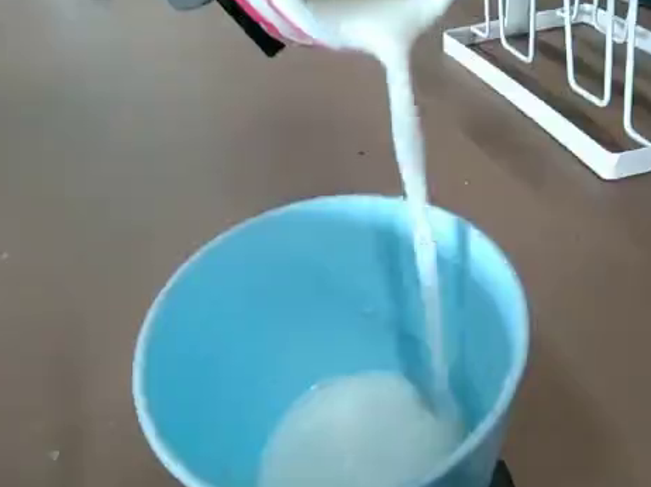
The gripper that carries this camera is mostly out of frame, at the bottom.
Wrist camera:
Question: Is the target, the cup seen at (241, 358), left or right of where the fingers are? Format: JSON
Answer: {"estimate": "left"}

